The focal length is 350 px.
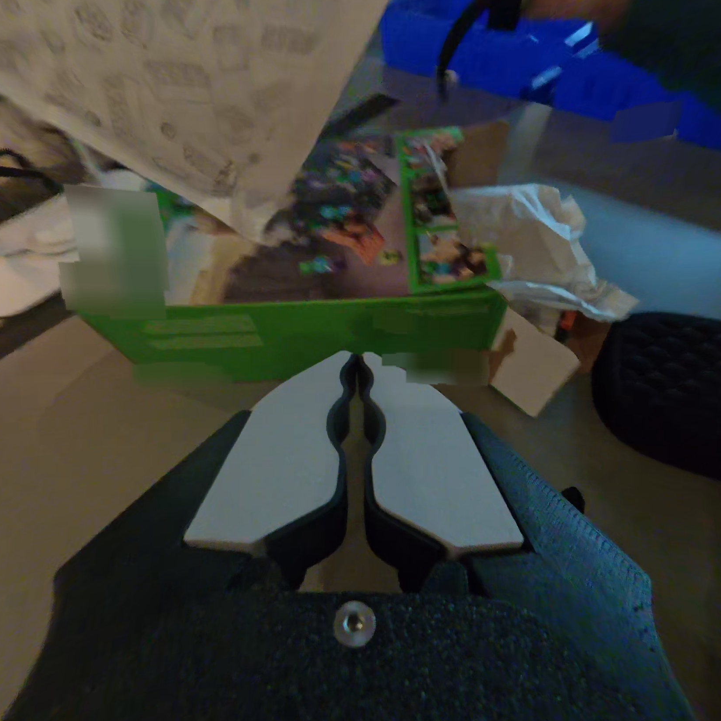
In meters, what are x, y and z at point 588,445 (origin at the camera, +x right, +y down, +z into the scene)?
(0.158, 0.060, 0.243)

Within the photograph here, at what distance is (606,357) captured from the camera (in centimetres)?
26.6

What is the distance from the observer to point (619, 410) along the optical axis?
0.787ft

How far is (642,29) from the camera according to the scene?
0.220 metres

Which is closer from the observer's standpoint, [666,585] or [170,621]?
[170,621]

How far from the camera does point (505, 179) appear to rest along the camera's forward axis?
42.5cm

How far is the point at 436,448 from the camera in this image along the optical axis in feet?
0.273

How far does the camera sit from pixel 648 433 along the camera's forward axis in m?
0.228

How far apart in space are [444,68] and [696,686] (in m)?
0.431

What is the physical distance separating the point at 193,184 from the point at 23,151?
287.9 centimetres

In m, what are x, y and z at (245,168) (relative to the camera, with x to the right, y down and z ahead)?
(-0.063, -0.104, 0.201)

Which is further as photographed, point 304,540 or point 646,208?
point 646,208

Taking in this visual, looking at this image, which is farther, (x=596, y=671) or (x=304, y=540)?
(x=304, y=540)

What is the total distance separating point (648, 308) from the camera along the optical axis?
0.307 metres

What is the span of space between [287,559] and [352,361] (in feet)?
0.218

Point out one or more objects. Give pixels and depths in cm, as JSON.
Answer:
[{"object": "green lego box", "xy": [304, 329], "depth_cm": 23.2}, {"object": "counter", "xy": [53, 415], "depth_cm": 28.7}]

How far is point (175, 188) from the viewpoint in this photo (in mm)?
207

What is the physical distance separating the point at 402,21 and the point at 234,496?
0.757 meters
